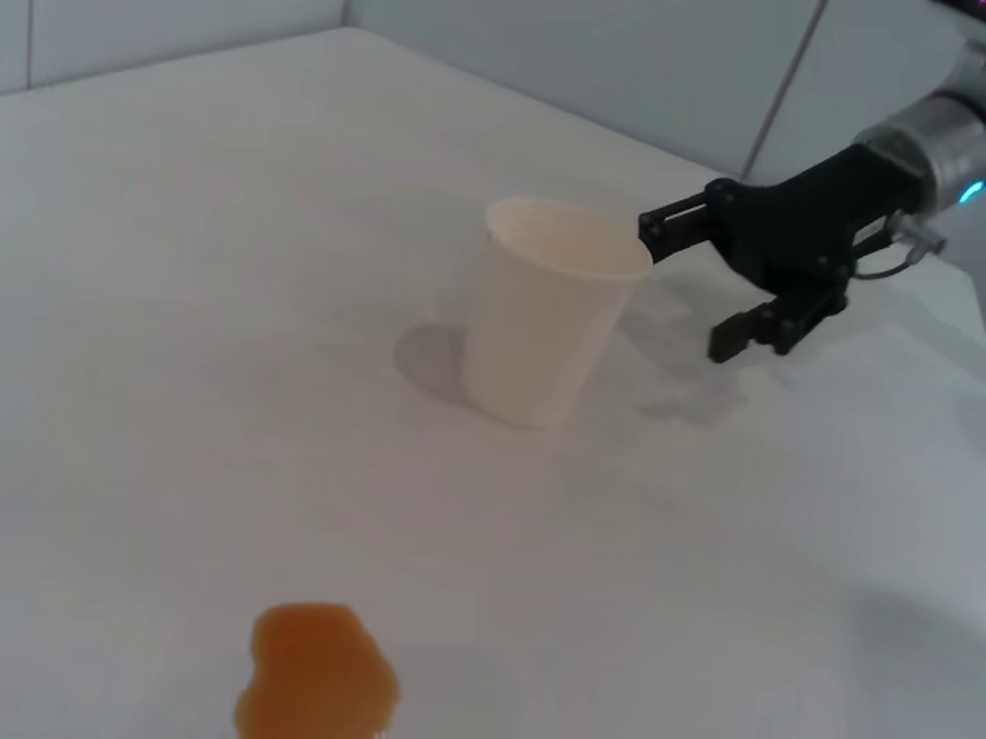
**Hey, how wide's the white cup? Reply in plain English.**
The white cup is approximately 6.0 cm in width.

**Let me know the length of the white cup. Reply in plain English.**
The actual length of the white cup is close to 9.8 cm.

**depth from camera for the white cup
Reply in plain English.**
Measured from the camera, the white cup is 36.1 cm away.

